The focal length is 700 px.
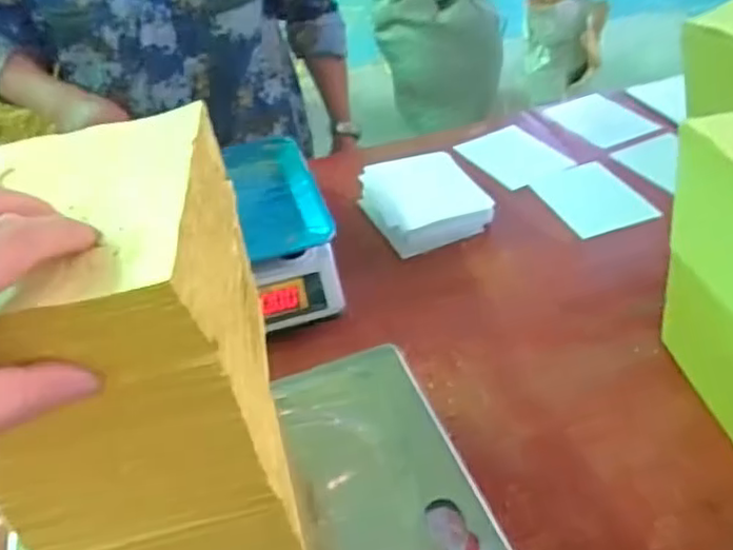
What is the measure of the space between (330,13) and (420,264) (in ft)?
1.869

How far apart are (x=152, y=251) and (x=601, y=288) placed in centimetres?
56.3

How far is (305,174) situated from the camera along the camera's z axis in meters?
0.782

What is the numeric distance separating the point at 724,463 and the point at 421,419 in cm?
25.9

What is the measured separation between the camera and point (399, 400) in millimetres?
513

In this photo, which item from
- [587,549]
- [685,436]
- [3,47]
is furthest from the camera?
[3,47]

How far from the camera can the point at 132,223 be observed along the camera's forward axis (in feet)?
1.013

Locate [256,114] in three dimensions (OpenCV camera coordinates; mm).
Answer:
(-175, -256, 1120)

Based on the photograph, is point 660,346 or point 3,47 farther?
point 3,47

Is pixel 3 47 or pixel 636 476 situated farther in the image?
pixel 3 47

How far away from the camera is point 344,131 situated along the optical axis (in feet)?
4.203

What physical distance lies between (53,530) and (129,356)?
0.106m

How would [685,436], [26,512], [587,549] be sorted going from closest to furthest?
[26,512]
[587,549]
[685,436]

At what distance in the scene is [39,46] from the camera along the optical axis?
1.020m

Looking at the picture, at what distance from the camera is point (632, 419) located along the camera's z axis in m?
0.604

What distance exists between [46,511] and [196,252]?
138 millimetres

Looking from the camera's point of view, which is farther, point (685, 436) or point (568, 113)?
point (568, 113)

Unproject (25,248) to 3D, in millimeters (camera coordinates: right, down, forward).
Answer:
(-125, -10, 262)

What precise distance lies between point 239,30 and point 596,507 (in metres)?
0.804

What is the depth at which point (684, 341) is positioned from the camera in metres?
0.620

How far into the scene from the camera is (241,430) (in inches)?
12.46

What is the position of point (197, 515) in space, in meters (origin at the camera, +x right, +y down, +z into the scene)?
(-0.082, 0.116, 0.340)

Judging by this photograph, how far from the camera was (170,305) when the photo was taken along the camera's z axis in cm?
27.2
